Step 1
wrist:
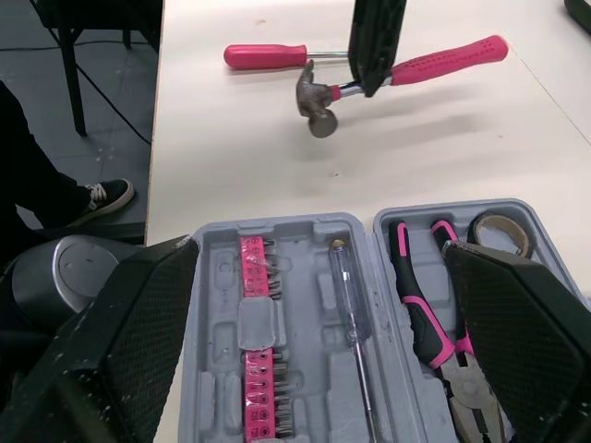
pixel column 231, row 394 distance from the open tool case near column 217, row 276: 8 centimetres.
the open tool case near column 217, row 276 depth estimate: 24 centimetres.
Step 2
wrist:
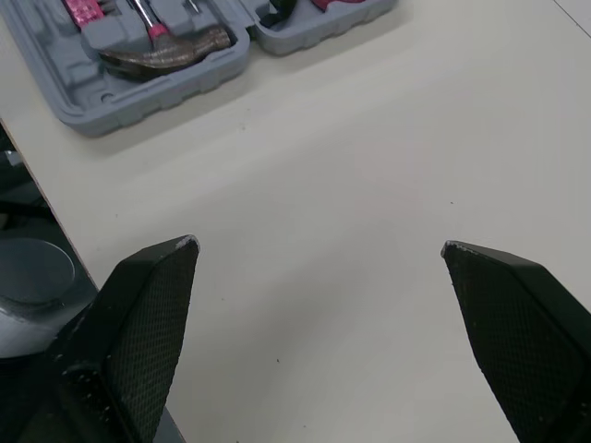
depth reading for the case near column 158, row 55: 20 centimetres.
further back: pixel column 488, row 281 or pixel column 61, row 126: Pixel column 61, row 126.
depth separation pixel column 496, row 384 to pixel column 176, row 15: 14 centimetres.
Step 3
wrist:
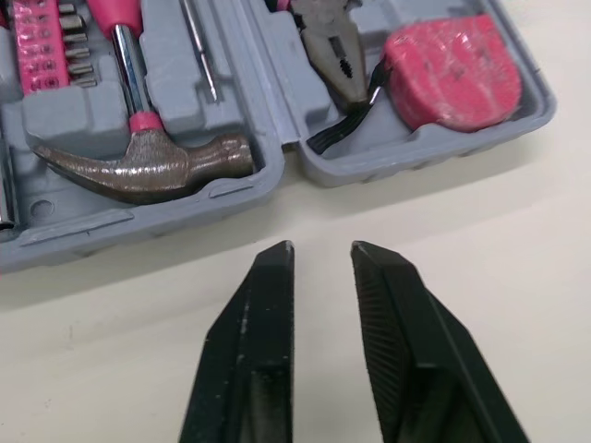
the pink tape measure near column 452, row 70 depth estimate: 15 centimetres.
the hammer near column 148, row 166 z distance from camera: 12 centimetres.
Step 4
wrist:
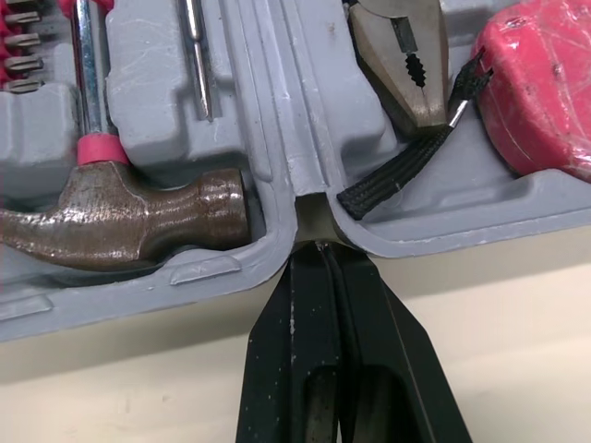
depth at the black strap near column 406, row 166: 9 centimetres.
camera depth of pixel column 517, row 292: 10 centimetres.
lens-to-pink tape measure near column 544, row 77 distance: 9 centimetres.
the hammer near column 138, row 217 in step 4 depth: 8 centimetres.
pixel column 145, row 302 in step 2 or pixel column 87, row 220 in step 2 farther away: Pixel column 87, row 220 in step 2.
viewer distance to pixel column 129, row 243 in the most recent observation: 8 centimetres.
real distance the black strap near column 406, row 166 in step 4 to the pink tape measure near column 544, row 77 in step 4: 4 centimetres.
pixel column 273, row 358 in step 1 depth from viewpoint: 21 centimetres.
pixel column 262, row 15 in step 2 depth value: 23 centimetres.
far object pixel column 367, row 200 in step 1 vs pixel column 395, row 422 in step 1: Pixel column 367, row 200 in step 1.
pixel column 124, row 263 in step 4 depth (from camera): 8 centimetres.
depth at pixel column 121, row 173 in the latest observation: 9 centimetres.
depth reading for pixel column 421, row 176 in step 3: 16 centimetres.
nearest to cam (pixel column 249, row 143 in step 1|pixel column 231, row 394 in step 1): Pixel column 231, row 394 in step 1.
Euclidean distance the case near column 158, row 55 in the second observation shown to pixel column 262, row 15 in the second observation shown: 7 centimetres.
